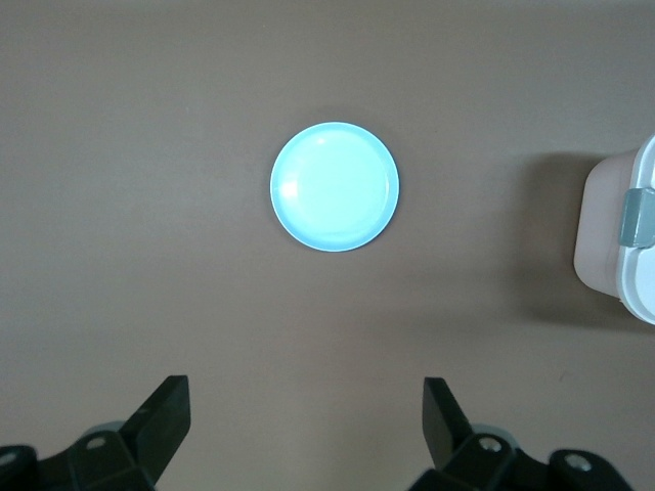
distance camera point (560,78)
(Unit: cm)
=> 57.4 centimetres
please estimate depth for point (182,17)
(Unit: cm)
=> 57.6 centimetres
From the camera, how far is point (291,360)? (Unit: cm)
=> 61.2 centimetres
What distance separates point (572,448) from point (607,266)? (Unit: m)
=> 0.318 metres
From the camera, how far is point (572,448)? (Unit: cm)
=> 61.6 centimetres
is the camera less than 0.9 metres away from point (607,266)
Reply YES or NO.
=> YES
